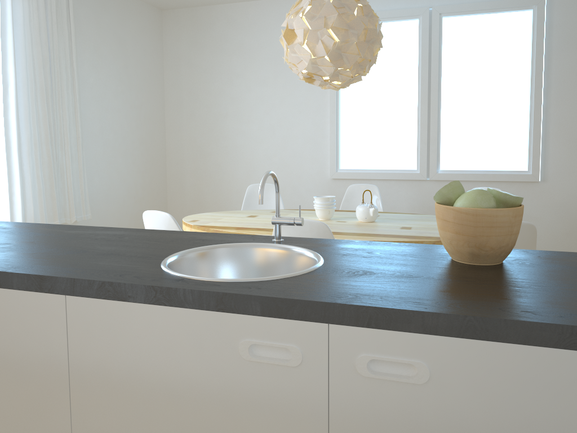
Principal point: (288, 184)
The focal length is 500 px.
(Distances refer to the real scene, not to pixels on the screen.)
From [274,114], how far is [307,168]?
0.66 metres

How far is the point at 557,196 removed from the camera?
172 inches

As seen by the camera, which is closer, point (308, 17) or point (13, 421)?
point (13, 421)

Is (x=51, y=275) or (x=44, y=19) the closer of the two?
(x=51, y=275)

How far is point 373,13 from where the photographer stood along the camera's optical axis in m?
3.02

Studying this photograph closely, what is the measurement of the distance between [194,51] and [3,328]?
179 inches

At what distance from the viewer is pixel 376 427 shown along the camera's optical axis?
0.91 metres

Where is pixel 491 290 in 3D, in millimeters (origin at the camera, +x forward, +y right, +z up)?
(987, 402, -208)

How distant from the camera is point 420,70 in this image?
4616 millimetres

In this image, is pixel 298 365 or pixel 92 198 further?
pixel 92 198

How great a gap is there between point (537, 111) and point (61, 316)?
168 inches

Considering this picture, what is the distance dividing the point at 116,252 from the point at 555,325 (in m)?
1.05

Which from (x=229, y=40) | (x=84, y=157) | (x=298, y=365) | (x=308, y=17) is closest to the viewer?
(x=298, y=365)

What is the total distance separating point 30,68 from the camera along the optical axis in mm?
3651

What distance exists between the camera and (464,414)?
86 cm

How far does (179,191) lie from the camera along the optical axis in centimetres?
555

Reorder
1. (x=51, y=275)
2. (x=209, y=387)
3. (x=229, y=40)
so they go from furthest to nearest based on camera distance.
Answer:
(x=229, y=40) → (x=51, y=275) → (x=209, y=387)

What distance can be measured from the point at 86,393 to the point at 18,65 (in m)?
3.19

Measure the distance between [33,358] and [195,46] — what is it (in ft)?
15.1

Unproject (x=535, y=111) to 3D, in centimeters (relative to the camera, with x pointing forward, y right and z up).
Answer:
(433, 214, 64)

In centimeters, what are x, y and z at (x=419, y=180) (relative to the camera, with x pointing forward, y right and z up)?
(473, 124, 5)

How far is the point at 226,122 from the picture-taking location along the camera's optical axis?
5302mm

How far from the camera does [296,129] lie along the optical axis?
16.6 feet
